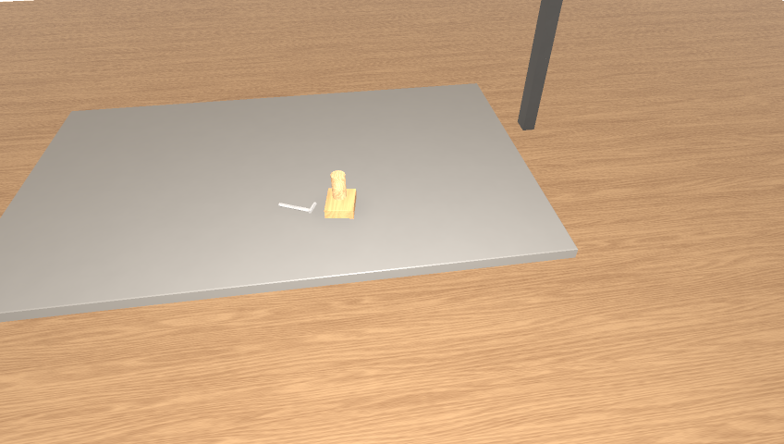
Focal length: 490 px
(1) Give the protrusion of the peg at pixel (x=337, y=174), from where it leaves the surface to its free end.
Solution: 64mm
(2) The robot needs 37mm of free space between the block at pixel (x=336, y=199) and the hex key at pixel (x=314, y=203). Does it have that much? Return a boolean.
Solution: False
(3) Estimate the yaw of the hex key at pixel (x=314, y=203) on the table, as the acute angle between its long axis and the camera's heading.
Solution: 74°
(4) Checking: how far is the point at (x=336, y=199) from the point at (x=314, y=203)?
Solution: 59mm
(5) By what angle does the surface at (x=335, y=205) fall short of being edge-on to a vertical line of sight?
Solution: 89°
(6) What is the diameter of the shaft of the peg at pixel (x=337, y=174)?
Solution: 35mm
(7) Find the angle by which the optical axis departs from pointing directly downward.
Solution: 48°
